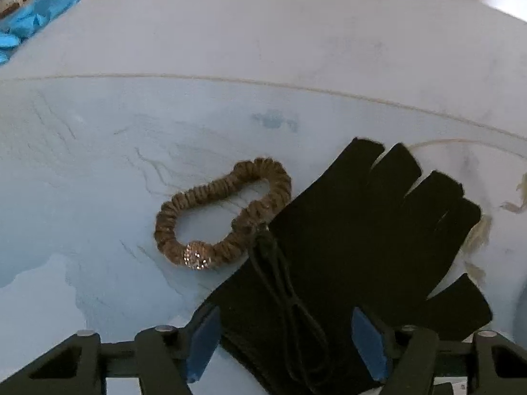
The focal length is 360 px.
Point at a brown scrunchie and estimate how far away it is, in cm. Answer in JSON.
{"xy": [198, 254], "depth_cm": 17.9}
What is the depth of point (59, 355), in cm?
7.7
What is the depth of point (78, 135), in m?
0.238
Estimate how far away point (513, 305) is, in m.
0.179
